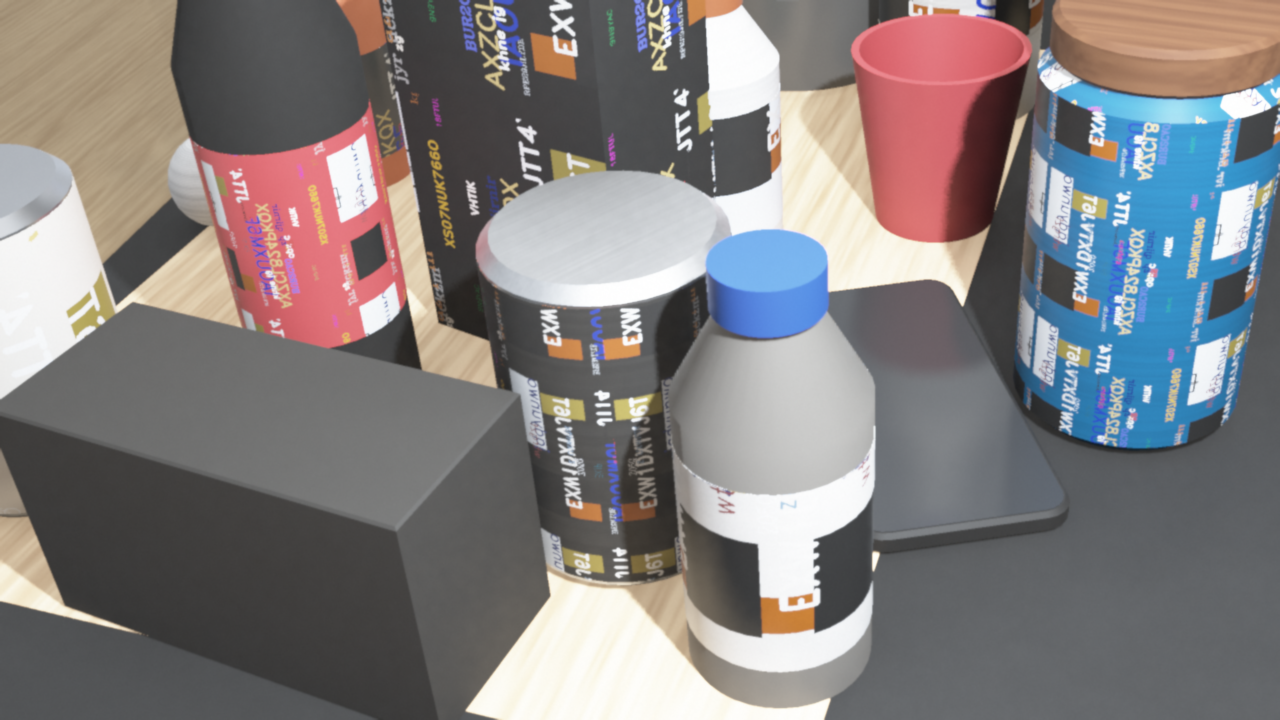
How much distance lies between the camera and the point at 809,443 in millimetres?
364

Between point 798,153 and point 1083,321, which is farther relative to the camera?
point 798,153

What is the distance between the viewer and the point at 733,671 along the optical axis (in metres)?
0.413

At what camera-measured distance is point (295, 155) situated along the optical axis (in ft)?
1.548

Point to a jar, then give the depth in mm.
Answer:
(1147, 216), 441 mm

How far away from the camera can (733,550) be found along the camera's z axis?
386mm

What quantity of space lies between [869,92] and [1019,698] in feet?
0.873

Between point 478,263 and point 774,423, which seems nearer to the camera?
point 774,423

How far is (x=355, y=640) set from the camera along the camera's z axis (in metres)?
0.406

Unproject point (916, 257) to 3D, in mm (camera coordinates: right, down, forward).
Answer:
(113, -42, 608)

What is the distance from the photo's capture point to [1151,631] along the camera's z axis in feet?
1.408

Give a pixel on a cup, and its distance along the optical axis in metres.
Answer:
(938,124), 0.577 metres

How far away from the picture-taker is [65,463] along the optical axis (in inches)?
16.70

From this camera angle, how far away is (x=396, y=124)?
2.255ft

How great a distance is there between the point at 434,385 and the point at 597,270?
0.058 meters

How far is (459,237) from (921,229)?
0.631 feet

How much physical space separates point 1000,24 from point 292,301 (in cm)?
30.9

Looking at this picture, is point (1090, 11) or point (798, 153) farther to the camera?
point (798, 153)

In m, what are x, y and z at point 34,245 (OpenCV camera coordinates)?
(-0.190, -0.036, 0.466)
